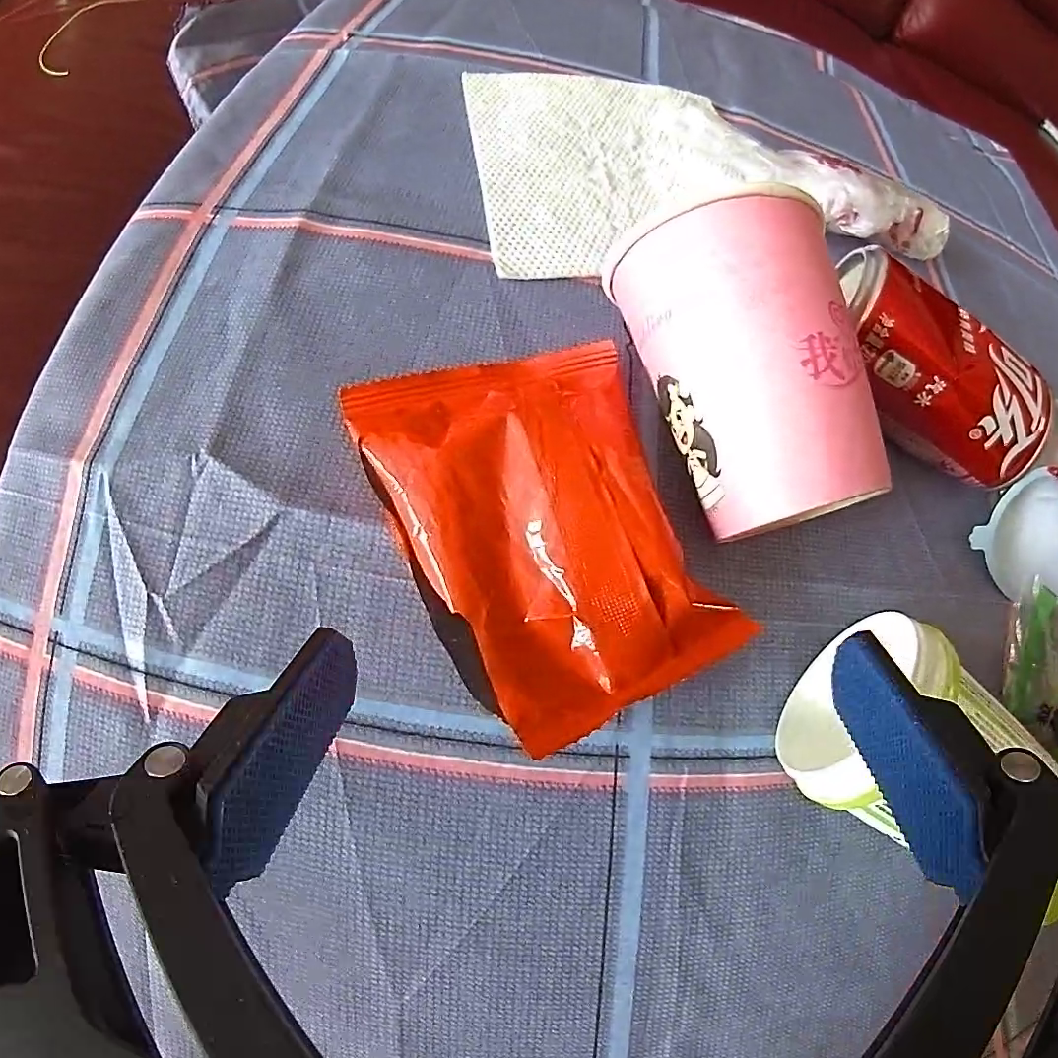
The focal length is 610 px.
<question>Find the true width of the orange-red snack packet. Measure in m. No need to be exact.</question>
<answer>About 0.06 m.</answer>
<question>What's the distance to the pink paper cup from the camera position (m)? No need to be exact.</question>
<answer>The depth is 0.15 m.</answer>
